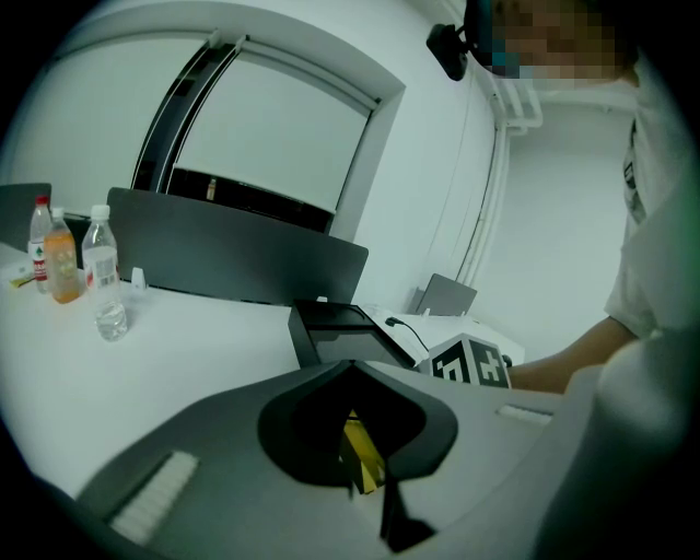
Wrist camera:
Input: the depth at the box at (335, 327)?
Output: about 35.8 cm
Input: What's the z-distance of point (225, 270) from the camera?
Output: about 37.3 cm
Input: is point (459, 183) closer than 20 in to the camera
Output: nope
